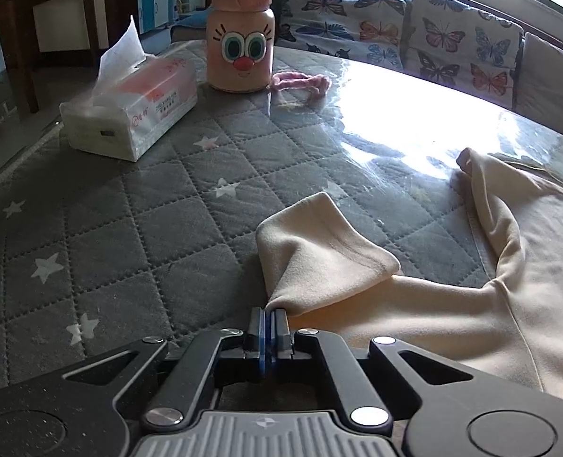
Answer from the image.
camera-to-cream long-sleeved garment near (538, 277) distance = 23.9 cm
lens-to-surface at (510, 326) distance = 19.1 cm
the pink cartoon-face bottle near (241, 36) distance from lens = 34.4 cm
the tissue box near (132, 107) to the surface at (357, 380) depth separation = 18.3 cm
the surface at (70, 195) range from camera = 25.2 cm
